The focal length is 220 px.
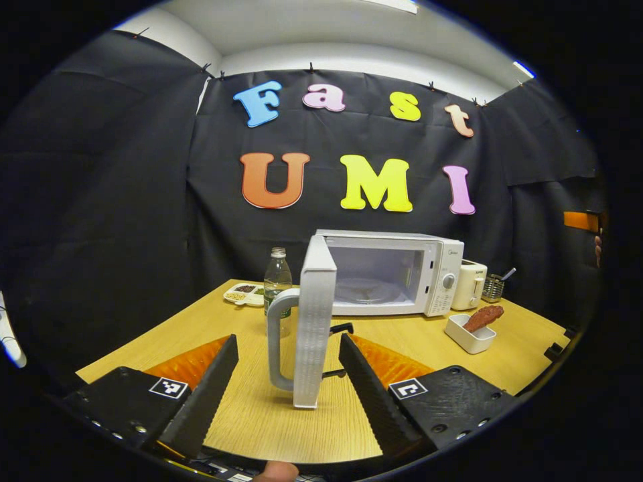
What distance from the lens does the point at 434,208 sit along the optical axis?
0.93 m

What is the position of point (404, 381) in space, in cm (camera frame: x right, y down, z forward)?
(4.1, 7.1, 7.2)

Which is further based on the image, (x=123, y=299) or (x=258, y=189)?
(x=258, y=189)

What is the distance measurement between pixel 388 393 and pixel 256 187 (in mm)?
928

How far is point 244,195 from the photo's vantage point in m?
0.87

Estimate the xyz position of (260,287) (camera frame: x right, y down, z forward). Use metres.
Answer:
(-0.203, 0.180, 0.687)

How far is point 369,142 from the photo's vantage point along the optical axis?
92.2cm

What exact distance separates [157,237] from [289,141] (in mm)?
750

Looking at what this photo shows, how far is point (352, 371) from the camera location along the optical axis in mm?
109

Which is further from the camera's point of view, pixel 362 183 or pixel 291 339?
pixel 362 183

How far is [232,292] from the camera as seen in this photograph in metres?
0.62

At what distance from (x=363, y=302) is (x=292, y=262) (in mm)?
436

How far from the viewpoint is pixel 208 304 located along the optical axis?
0.53 m

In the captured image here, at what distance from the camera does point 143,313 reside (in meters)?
0.57

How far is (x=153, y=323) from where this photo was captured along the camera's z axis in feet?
2.00

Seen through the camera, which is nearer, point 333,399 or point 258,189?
point 333,399

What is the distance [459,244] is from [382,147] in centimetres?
69.1
